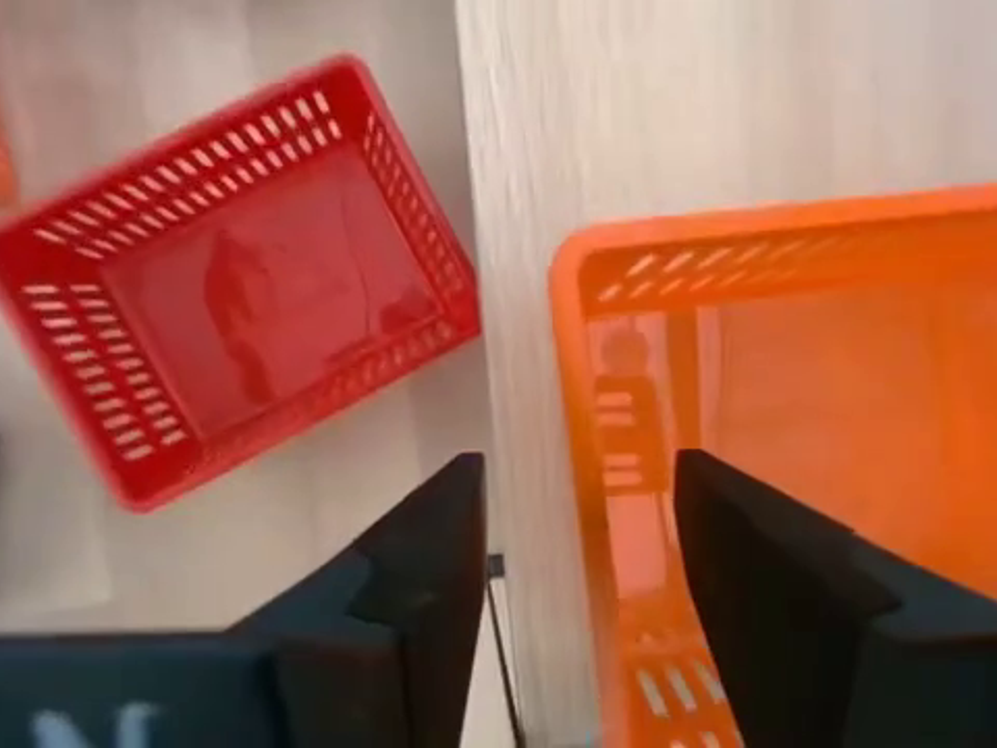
Which half of the photo would a careless crop have to discard to lose the part of the orange basket at (877, 362), left or right?
Answer:
Right.
Which side of the red basket at (235, 283) would you tap to send it toward the middle of the picture, right or left?
Answer:
Left.
Panning which way, left or right, would be sensible if you want the orange basket at (877, 362) centred in the shot?
Answer:
Right.
